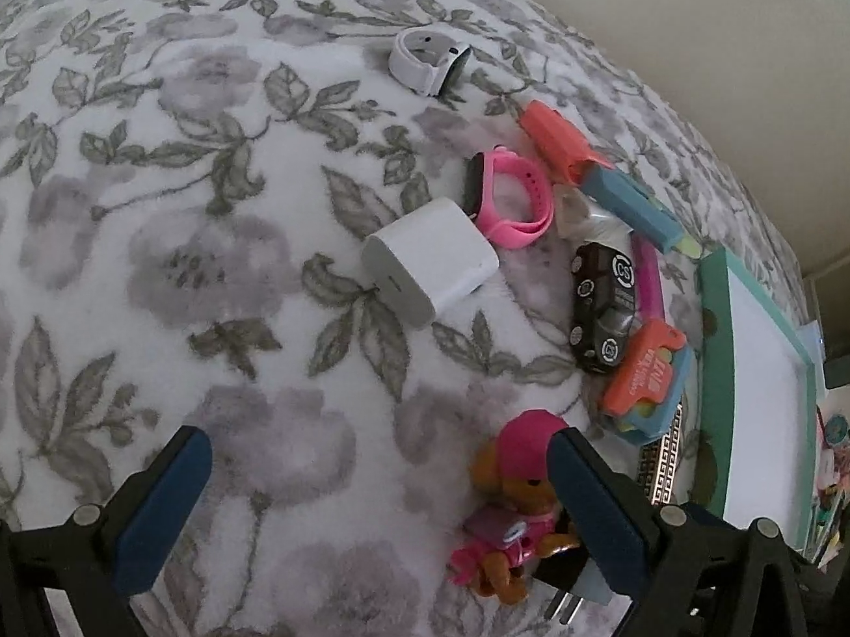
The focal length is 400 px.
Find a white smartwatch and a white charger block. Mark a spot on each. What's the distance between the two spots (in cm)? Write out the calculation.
White smartwatch: at (426, 73), depth ≈ 20.5 cm
White charger block: at (430, 259), depth ≈ 15.2 cm
Gap in the image plane ≈ 12.3 cm
Depth gap = 20.5 − 15.2 = 5.3 cm
Total distance = √(gap in the image plane² + depth gap²) = √(12.3² + 5.3²) = 13.4 cm
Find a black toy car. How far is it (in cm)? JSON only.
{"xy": [603, 273], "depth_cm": 18.4}
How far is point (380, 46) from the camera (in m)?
0.231
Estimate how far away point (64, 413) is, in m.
0.119
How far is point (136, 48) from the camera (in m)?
0.183
